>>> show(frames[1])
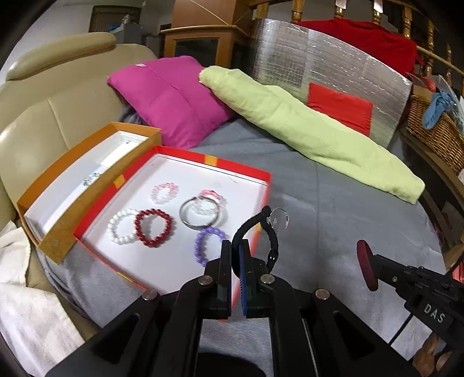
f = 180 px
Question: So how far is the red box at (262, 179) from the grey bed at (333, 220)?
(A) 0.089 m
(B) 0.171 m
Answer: B

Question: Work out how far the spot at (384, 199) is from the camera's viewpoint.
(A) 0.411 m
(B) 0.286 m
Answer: A

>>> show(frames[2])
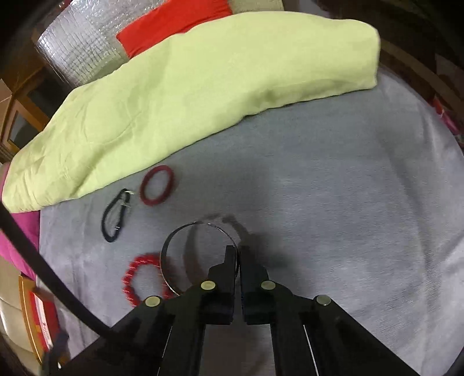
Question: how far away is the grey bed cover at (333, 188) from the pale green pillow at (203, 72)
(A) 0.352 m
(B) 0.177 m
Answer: B

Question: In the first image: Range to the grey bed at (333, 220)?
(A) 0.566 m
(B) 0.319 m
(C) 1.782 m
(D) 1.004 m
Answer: B

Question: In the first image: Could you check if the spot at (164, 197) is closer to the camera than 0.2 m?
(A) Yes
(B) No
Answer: B

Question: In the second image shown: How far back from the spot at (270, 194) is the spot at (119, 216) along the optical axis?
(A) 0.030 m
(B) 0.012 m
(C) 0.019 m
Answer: A

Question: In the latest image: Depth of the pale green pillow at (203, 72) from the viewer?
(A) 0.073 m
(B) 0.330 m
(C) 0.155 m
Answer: C

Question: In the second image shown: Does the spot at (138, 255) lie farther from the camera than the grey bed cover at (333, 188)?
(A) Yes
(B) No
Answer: A

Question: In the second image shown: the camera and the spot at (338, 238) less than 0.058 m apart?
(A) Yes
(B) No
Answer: B

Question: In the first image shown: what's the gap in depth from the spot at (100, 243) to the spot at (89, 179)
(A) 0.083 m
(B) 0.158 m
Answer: A

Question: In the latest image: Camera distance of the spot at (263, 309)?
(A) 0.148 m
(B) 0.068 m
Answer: B

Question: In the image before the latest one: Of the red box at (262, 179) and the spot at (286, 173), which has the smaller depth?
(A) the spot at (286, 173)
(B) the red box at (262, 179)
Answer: B

